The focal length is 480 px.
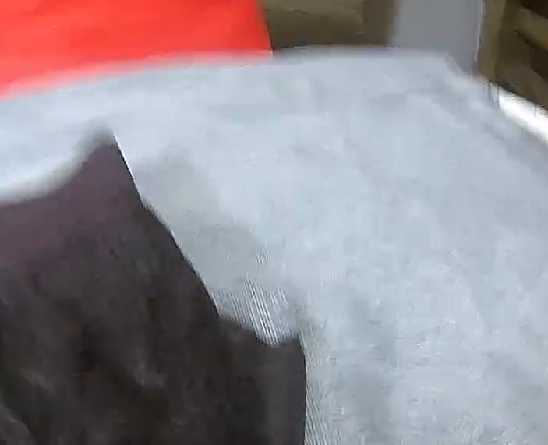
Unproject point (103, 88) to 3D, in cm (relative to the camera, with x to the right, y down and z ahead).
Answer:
(-14.3, -12.4, 39.9)

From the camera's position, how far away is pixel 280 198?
27.3 cm

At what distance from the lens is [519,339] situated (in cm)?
19.8

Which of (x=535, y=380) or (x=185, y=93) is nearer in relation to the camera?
(x=535, y=380)

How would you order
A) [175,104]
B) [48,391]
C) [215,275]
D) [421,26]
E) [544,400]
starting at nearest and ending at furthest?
[48,391]
[544,400]
[215,275]
[175,104]
[421,26]

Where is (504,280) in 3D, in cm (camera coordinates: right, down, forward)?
(11.9, 2.2, 22.6)

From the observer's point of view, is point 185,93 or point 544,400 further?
point 185,93

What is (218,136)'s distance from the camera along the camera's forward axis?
0.326 meters

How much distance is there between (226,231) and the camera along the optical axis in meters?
0.252

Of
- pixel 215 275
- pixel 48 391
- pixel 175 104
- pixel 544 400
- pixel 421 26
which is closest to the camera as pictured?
pixel 48 391

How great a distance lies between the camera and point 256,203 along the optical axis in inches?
10.59

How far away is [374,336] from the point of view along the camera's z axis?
199mm

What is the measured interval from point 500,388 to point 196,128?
0.834 feet

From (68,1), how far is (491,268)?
486 mm

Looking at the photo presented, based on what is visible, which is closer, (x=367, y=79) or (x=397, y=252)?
(x=397, y=252)

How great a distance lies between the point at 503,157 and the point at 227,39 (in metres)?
0.317

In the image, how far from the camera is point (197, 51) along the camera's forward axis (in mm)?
491

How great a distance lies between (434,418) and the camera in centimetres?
16.9

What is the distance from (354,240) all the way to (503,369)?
98 millimetres

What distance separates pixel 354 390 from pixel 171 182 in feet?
0.550

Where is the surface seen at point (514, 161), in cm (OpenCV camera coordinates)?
(17.4, -5.1, 31.5)

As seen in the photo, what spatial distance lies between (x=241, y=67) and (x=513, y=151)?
0.237 metres

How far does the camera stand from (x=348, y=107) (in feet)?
1.188
